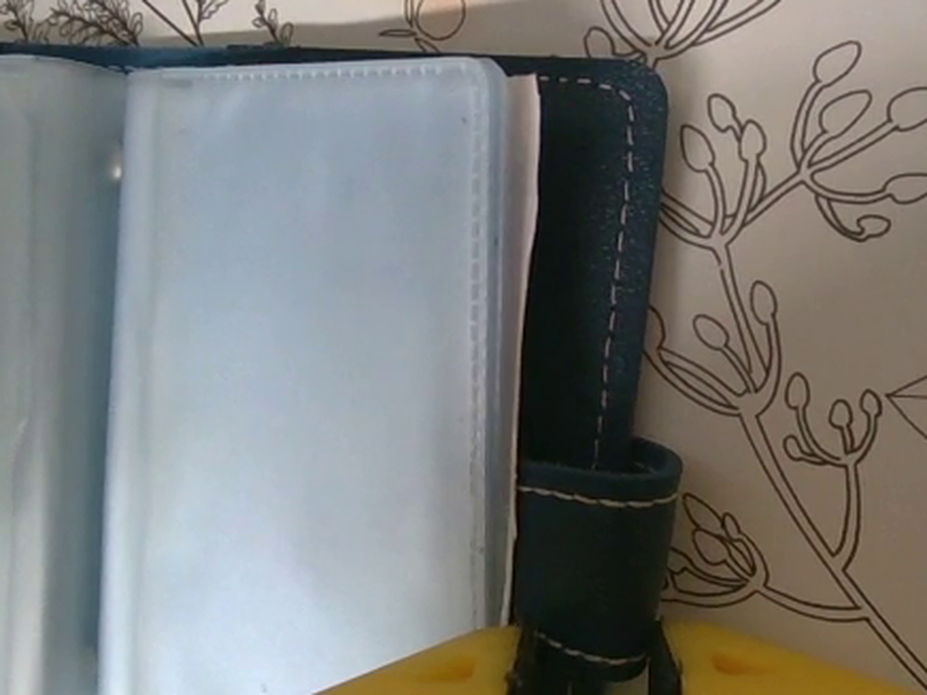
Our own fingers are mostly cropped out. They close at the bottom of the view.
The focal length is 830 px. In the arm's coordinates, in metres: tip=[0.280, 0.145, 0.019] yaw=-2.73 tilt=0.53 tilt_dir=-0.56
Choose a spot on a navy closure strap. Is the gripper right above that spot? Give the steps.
Navy closure strap: pixel (581, 538)
Spot straight below the gripper: (592, 662)
Gap right in the image ~ 0.001 m
Gap up in the image ~ 0.016 m
Image right, in the arm's axes = (cos(yaw), sin(yaw)) = (cos(-2.73), sin(-2.73)) = (-0.916, -0.400)
Image up, in the arm's axes = (-sin(yaw), cos(yaw)) = (0.400, -0.916)
Move = gap right * image right + gap up * image up = 0.001 * (-0.916, -0.400) + 0.016 * (0.400, -0.916) = (0.005, -0.015) m
Target = tip + move = (0.280, 0.145) + (0.005, -0.015) = (0.285, 0.130) m
Distance to move = sqrt(0.005**2 + (-0.015)**2) = 0.016 m
Lined up (within 0.02 m)? 0.016 < 0.02, so yes
